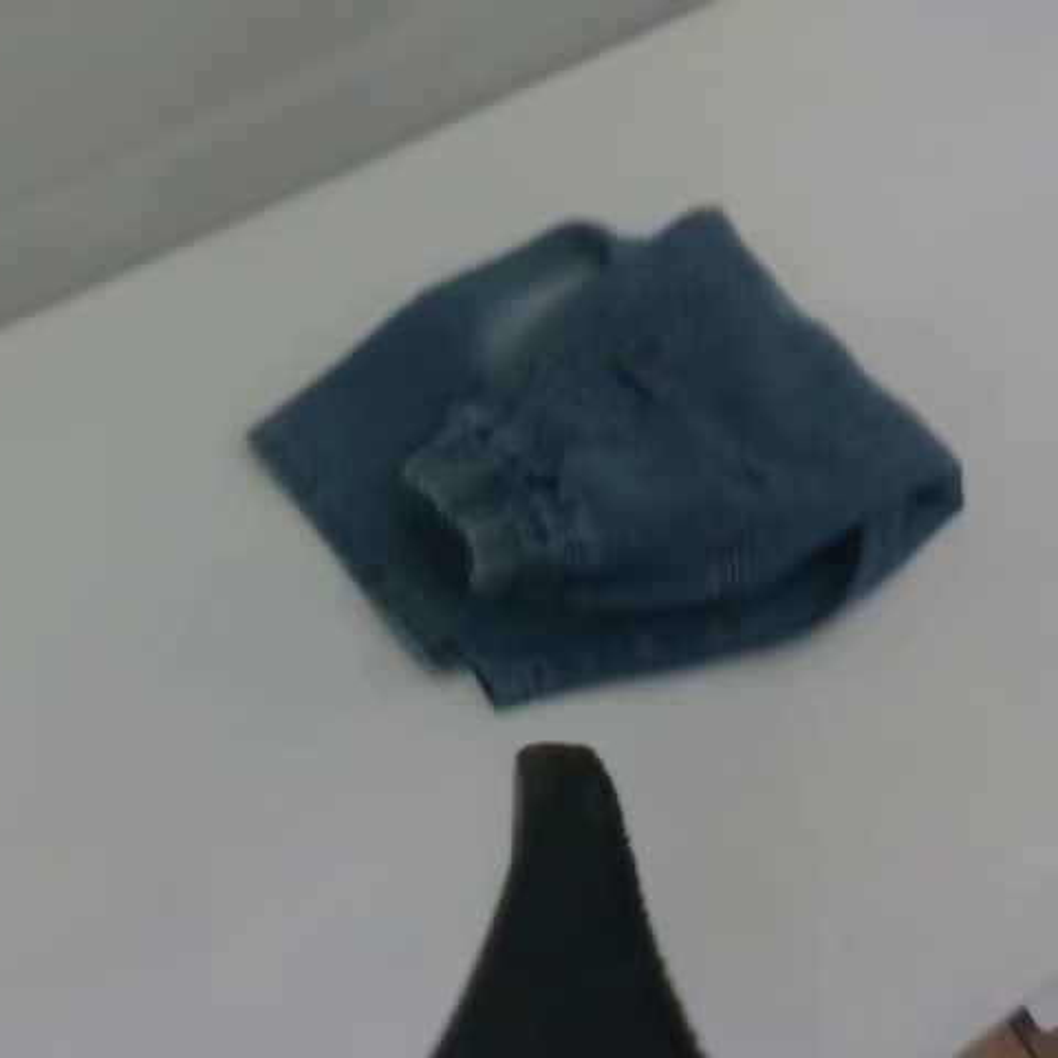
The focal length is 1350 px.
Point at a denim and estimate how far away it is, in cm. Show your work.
Pixel: (600, 463)
Edge pixels: (404, 634), (803, 315)
Span in the image = √((803 − 404)² + (634 − 315)²) = 511 px
Actual span ≈ 25.3 cm
Depth = focal length × actual span / span in the image = 1350 × 25.3 / 511 = 66.8 cm
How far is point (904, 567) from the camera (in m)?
0.65
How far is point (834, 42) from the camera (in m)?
0.85
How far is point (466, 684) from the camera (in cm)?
63.2
